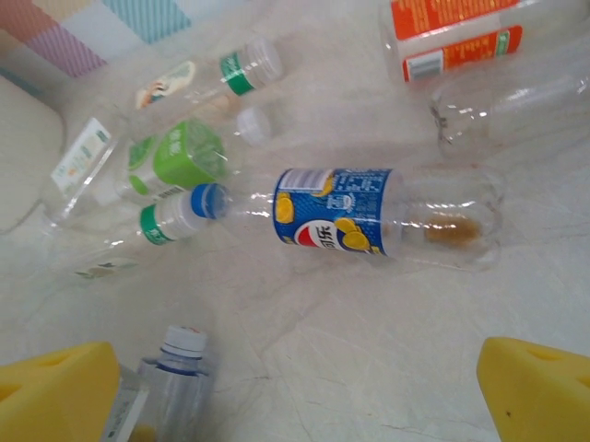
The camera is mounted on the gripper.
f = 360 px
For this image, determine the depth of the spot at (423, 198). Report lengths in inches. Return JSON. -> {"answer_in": 8.1}
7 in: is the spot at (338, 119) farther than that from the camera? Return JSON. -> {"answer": true}
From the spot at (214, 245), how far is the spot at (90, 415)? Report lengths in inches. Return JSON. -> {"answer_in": 10.2}
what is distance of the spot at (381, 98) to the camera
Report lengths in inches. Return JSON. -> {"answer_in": 12.1}
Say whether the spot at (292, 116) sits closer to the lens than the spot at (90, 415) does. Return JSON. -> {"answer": false}
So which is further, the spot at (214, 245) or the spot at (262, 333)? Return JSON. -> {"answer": "spot at (214, 245)"}
